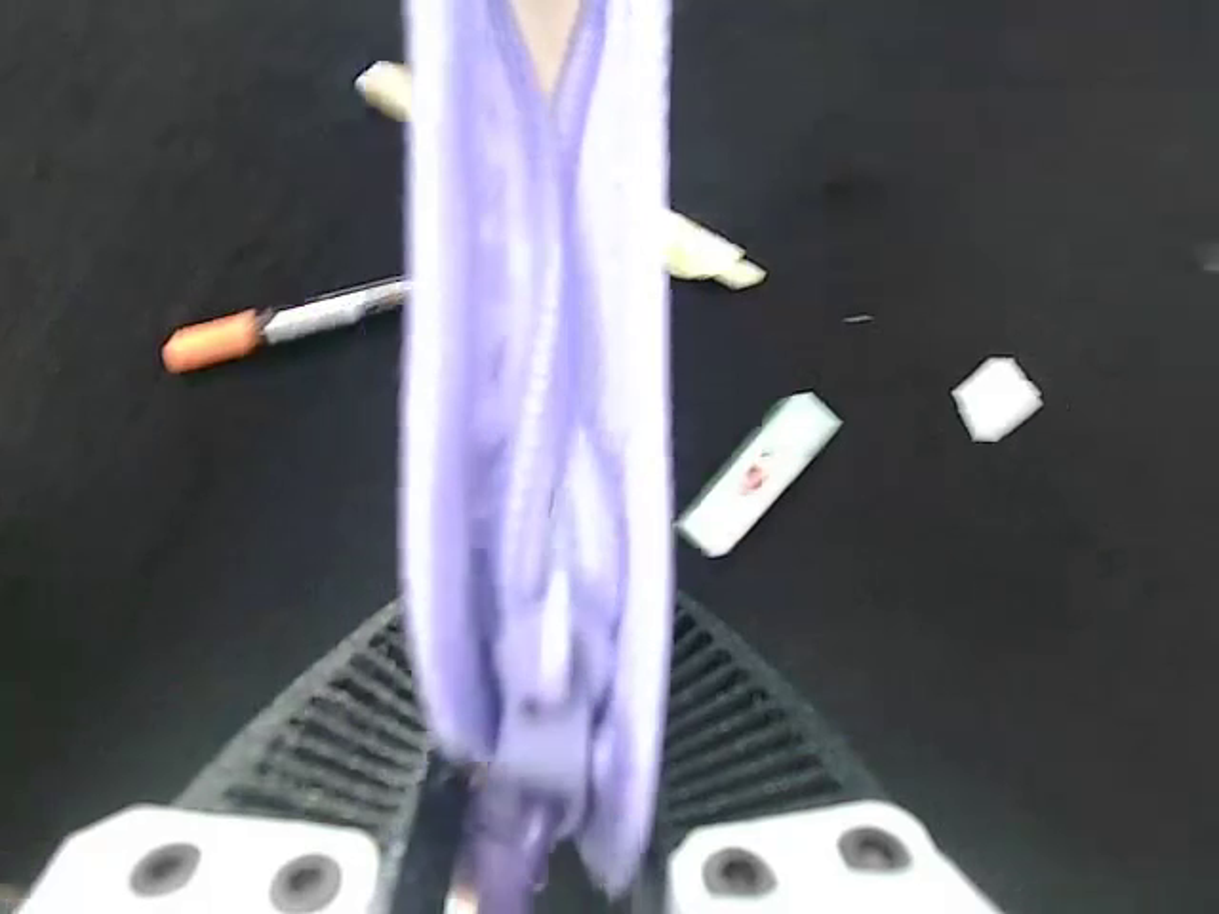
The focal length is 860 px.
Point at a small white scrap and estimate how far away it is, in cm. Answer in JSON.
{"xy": [997, 402], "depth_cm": 31.5}
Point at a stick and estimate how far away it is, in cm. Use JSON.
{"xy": [711, 246], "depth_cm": 29.9}
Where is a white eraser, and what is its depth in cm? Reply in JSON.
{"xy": [760, 471], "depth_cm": 29.2}
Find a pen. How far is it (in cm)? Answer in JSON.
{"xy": [286, 328], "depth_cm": 28.5}
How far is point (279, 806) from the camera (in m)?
0.084
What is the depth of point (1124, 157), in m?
0.330
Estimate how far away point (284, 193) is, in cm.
28.7
